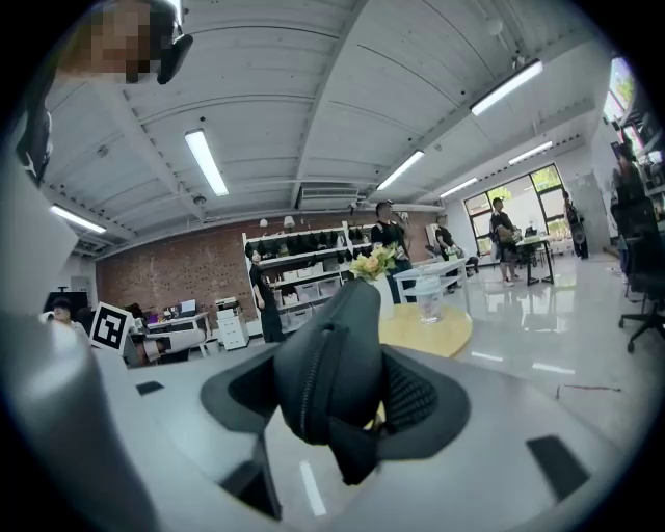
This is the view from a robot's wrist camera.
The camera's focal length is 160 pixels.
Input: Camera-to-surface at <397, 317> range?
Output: About 0.67 m
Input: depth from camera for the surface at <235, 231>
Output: About 3.16 m
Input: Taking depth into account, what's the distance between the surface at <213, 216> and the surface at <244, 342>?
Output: About 2.87 m
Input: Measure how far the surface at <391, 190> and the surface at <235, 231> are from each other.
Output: About 4.30 m
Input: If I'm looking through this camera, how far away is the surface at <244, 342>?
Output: About 2.52 m
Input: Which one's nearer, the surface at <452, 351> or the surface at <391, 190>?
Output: The surface at <452, 351>
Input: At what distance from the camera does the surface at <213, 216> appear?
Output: About 3.02 m
